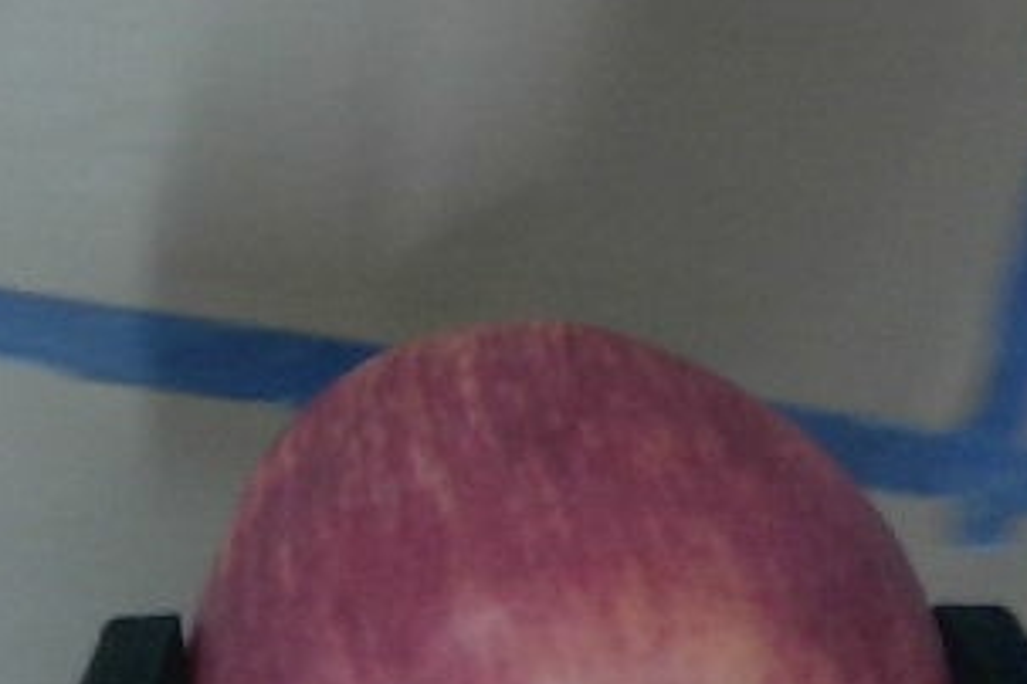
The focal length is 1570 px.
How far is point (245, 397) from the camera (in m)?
0.213
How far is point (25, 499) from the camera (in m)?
0.211
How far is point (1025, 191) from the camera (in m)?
0.223
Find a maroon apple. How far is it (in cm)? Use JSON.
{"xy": [560, 638], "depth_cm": 12.3}
